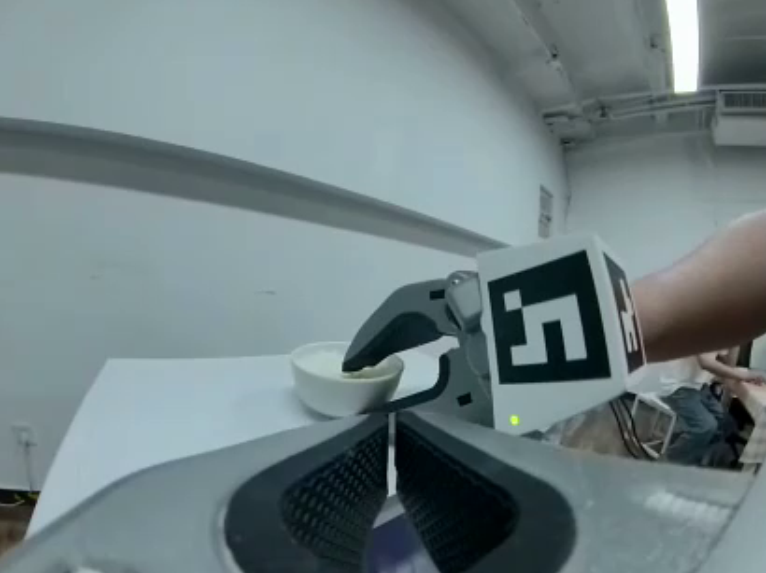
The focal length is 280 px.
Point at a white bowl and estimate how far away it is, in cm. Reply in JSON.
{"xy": [331, 391], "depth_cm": 19.8}
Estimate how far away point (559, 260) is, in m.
0.113
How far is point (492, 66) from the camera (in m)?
1.948
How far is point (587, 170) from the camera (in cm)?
302.7
